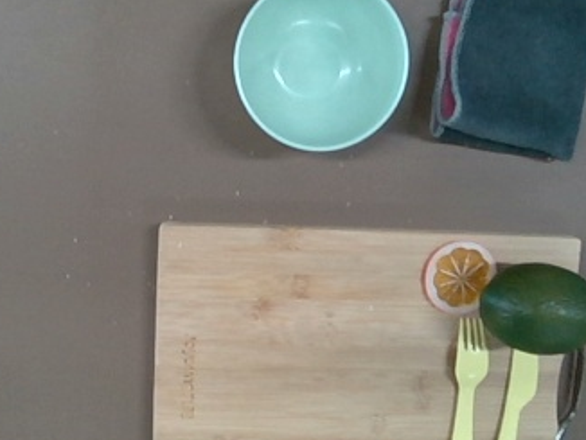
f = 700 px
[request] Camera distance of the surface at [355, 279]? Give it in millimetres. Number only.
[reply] 544
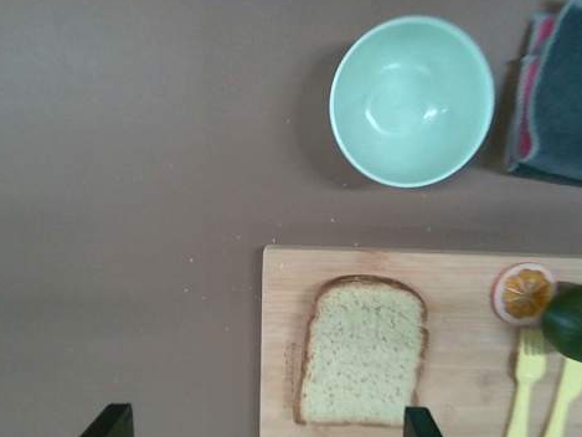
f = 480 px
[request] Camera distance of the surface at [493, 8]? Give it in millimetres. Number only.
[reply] 388
